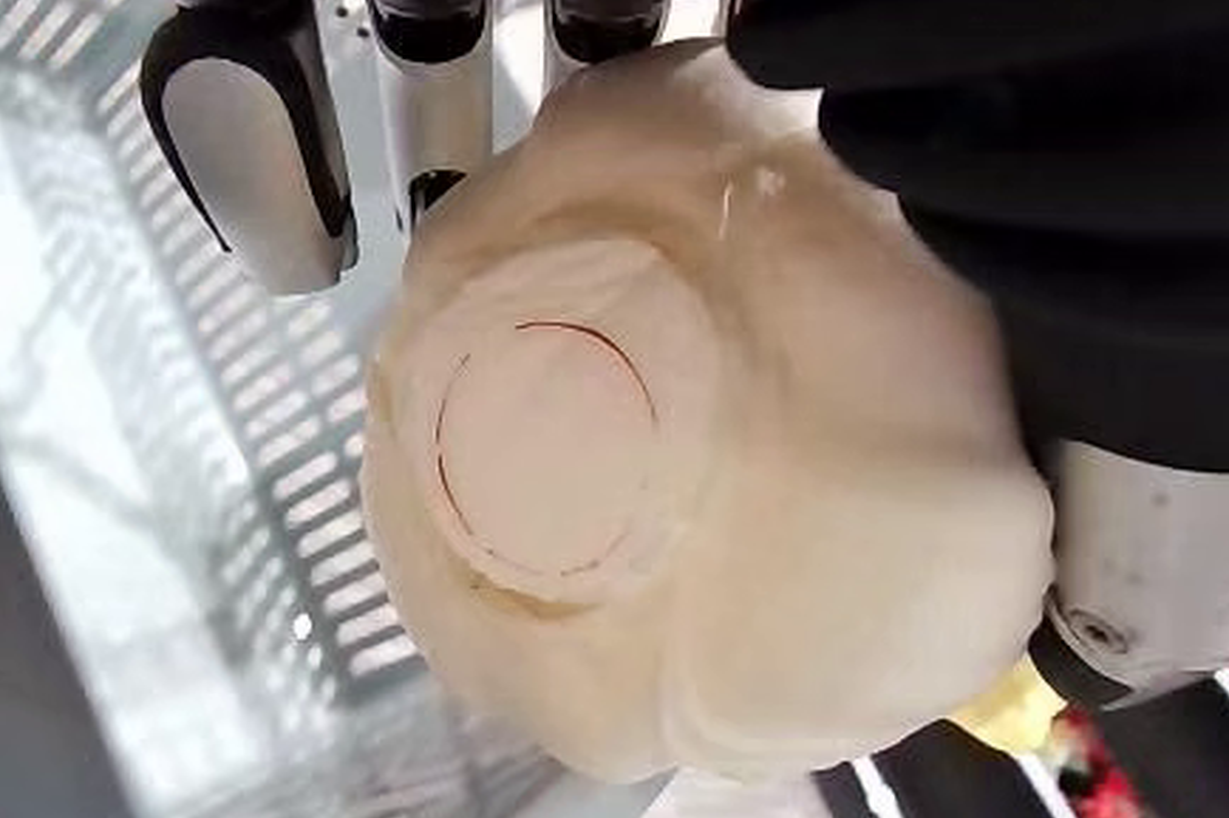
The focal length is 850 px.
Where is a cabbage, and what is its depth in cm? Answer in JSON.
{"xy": [661, 479], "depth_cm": 8.5}
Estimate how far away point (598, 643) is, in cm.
9.2
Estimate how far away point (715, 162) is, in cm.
8.9
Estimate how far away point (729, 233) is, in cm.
8.7
